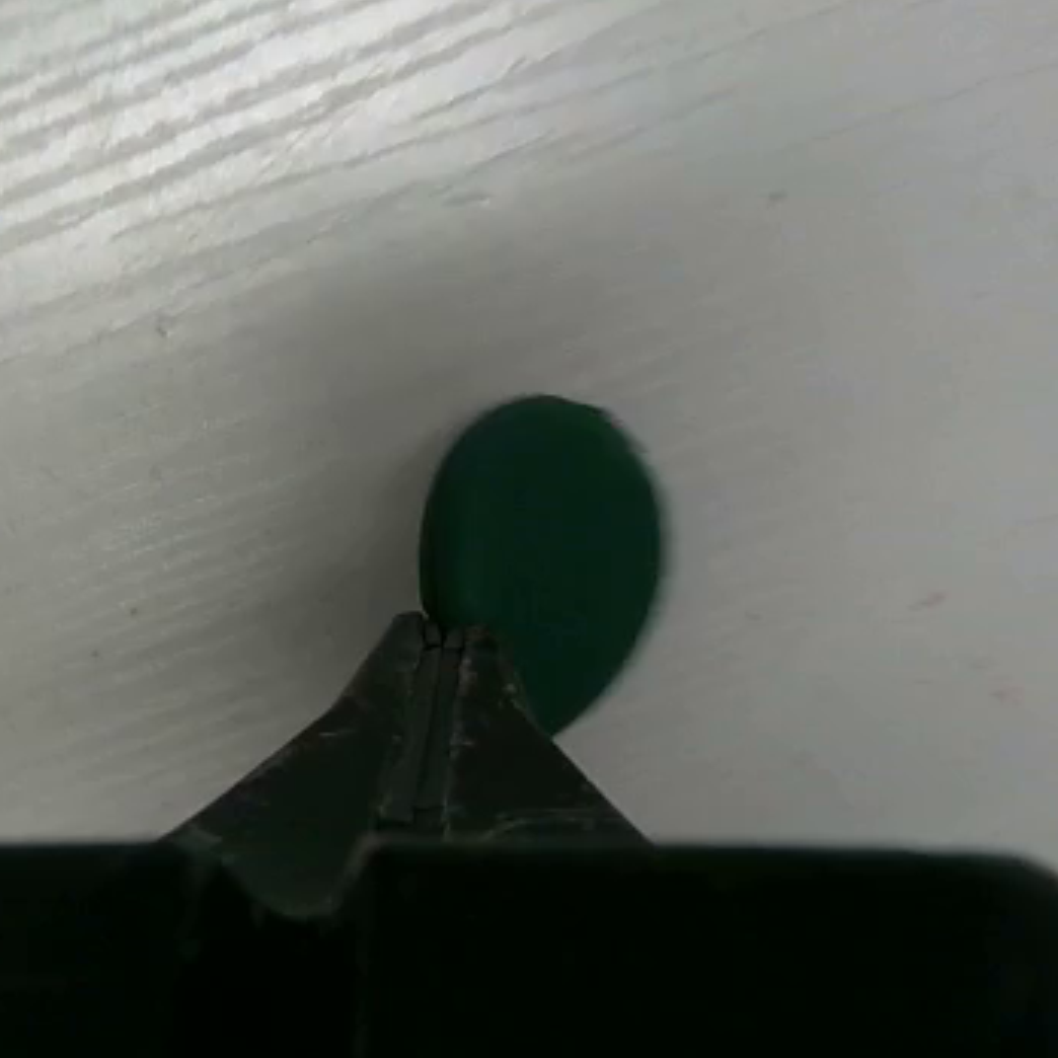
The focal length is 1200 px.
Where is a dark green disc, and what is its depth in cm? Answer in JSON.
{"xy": [545, 518], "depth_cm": 16.4}
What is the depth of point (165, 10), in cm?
15.3
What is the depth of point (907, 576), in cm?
18.6
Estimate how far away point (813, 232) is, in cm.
17.2
